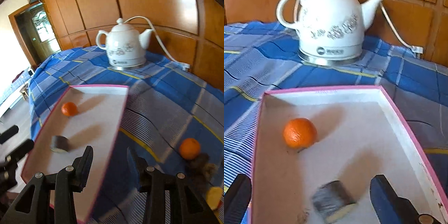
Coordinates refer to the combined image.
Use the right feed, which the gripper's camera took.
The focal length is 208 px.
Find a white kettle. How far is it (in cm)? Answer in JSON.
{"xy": [330, 29], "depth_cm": 38.6}
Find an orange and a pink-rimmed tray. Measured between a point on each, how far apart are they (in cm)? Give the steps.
Orange: pixel (300, 133), depth ≈ 23.5 cm
Pink-rimmed tray: pixel (406, 130), depth ≈ 24.5 cm
Offset across the image ≈ 13.4 cm
Depth offset = 24.5 − 23.5 = 1.0 cm
Distance = √(offset across the image² + depth offset²) = √(13.4² + 1.0²) = 13.4 cm
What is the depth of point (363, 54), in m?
0.49
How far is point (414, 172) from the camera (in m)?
0.23
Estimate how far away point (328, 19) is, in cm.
37.8
